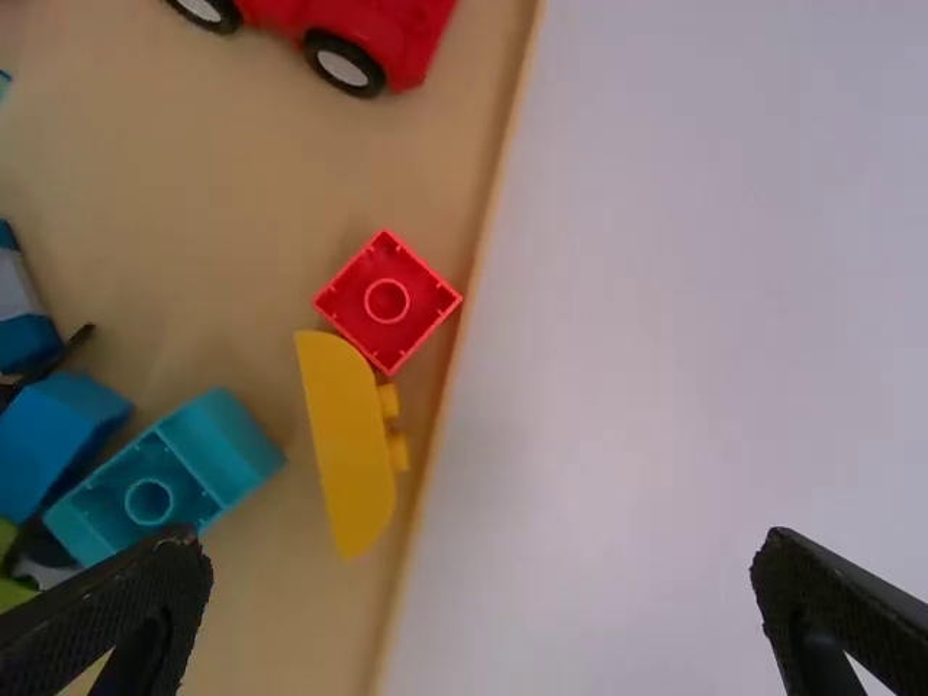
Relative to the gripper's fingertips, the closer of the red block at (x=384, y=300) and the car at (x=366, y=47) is the red block.
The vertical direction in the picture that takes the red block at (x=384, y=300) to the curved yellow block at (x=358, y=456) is down.
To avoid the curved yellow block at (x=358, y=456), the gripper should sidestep right.
